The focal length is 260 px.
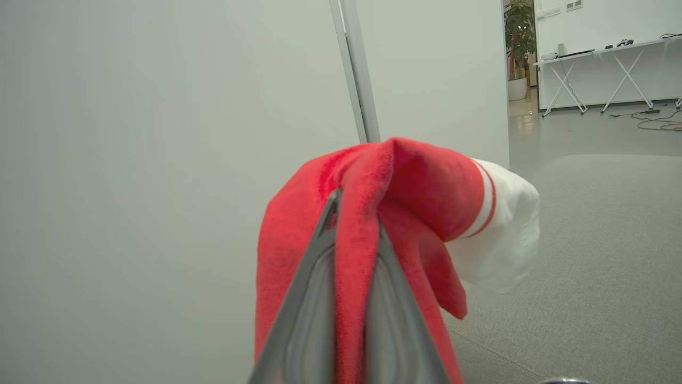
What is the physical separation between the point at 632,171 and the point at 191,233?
125.8 centimetres

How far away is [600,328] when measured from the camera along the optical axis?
1.258ft

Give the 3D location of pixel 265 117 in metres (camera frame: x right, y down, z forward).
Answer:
(-0.163, -0.140, 0.545)

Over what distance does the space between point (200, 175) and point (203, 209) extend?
0.218 ft

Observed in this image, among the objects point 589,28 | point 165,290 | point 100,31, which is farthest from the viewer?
point 589,28

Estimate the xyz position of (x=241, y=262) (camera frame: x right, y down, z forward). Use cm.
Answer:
(-21.5, 16.7, 54.6)

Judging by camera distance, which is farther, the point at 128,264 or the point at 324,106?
the point at 324,106

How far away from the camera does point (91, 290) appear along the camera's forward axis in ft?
1.278

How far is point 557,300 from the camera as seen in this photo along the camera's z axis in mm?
450

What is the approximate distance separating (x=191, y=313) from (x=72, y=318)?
178mm

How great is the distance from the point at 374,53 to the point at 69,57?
0.633 meters

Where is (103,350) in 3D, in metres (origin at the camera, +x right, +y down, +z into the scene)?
(-0.400, 0.280, 0.405)

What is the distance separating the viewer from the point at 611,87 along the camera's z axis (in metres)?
2.819

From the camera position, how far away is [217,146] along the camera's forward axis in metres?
0.490

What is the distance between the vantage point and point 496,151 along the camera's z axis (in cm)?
127.4

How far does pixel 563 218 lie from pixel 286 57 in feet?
2.595

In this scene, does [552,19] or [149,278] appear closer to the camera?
[149,278]

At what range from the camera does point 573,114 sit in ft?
10.369

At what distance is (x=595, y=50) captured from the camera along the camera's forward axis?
9.011ft

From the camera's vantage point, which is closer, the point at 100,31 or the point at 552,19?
the point at 100,31

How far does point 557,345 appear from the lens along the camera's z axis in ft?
1.278

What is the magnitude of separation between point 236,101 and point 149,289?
37.8cm

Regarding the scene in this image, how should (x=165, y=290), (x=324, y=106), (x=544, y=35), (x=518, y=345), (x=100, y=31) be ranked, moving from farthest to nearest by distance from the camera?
(x=544, y=35), (x=324, y=106), (x=165, y=290), (x=518, y=345), (x=100, y=31)
